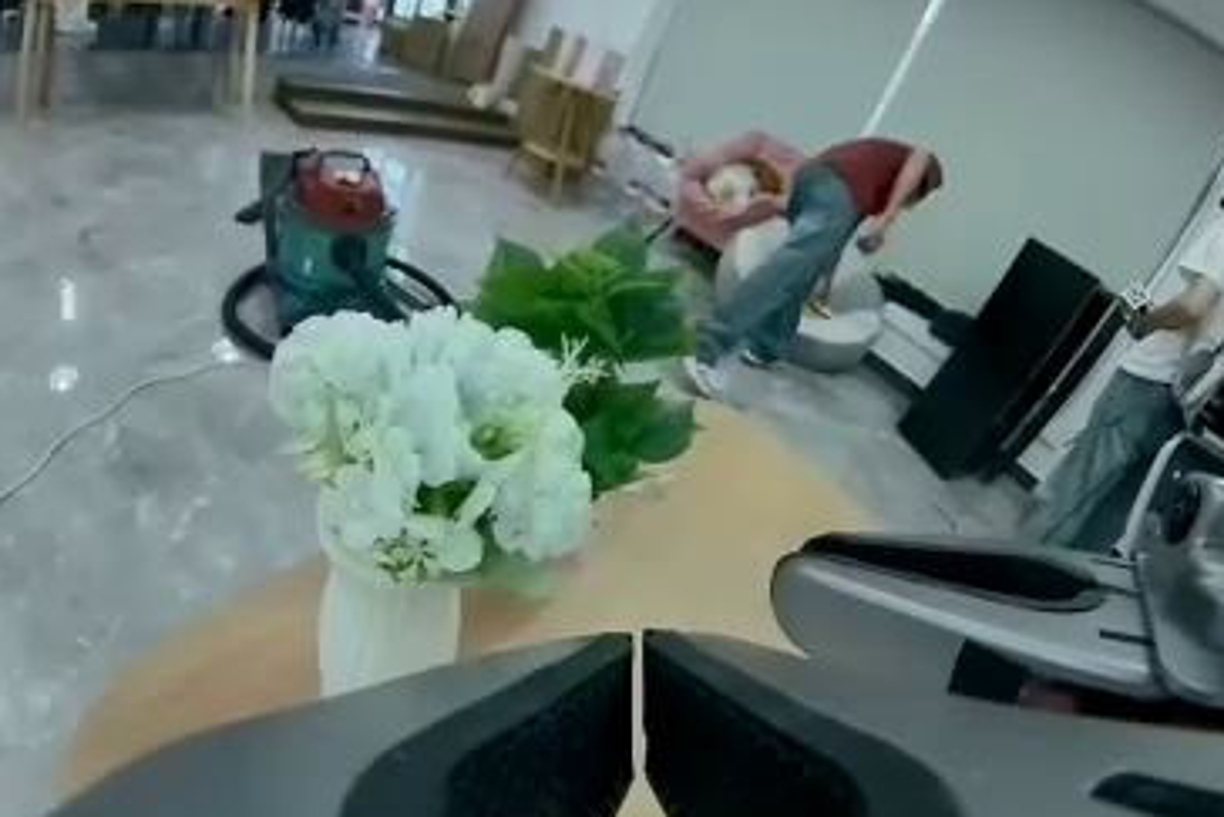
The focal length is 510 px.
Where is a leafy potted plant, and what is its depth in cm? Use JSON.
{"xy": [593, 304], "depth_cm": 34.8}
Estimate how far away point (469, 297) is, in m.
1.770
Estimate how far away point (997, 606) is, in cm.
10.0
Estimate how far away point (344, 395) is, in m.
0.164
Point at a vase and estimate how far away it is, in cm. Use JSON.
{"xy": [385, 627], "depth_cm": 22.6}
